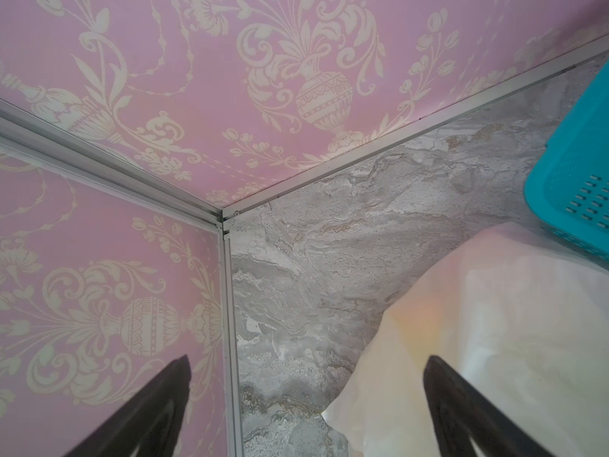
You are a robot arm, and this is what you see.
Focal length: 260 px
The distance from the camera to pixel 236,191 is 532 millimetres.
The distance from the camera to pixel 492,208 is 340 millimetres.
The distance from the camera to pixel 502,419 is 62 millimetres.
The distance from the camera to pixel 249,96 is 340 millimetres.
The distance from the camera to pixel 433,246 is 358 millimetres.
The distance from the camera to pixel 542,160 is 244 millimetres.
